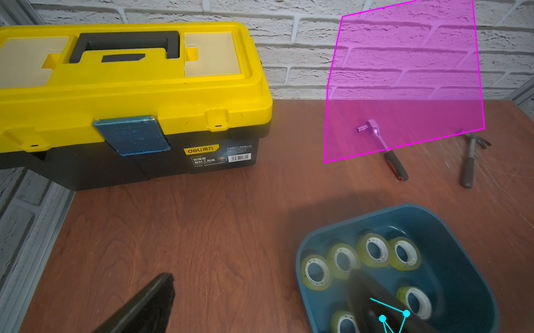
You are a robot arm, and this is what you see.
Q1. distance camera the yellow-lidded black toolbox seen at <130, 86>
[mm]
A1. 209

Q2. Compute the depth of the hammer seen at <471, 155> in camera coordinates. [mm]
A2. 431

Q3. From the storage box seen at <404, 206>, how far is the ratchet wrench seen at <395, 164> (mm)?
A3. 134

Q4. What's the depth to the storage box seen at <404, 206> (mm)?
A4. 295

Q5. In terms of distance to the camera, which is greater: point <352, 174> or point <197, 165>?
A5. point <352, 174>

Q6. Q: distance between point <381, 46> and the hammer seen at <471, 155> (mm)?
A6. 314

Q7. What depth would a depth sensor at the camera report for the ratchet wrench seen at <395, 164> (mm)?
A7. 397

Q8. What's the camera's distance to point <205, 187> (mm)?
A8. 356

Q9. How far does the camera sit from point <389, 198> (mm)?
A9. 373

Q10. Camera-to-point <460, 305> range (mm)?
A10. 265

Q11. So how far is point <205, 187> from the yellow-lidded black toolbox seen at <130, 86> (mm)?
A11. 193

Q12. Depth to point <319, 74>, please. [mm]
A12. 463

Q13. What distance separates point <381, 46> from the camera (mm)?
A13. 422

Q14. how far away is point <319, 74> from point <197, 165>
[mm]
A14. 358

